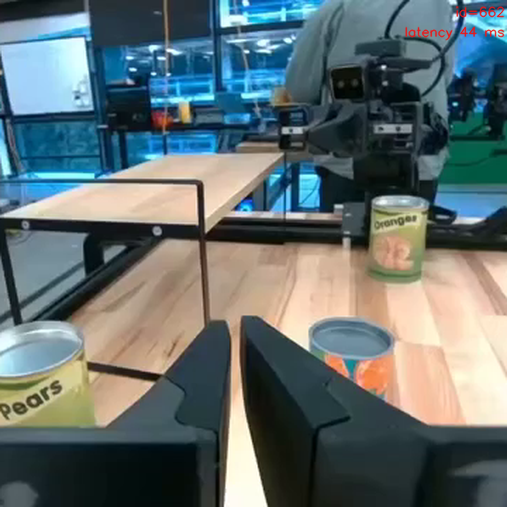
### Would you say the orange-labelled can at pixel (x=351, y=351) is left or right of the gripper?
The orange-labelled can at pixel (x=351, y=351)? right.

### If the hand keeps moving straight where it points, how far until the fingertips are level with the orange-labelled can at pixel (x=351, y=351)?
Estimated 202mm.

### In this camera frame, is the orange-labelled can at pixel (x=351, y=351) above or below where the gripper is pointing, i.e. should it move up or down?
Needs to go down.

